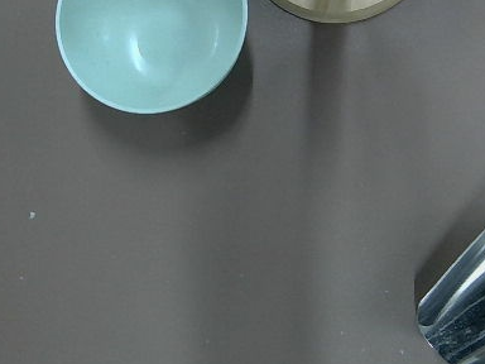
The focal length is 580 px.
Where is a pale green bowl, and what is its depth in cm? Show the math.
Pixel: (153, 3)
Opposite edges: (56, 17), (246, 17)
Size in pixels = 246 - 56 = 190 px
Physical size ≈ 13.4 cm
Depth = focal length · physical size / size in pixels = 580 · 13.4 / 190 = 40.9 cm
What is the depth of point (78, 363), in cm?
44.0
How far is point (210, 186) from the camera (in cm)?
44.1
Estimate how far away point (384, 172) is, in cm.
42.7
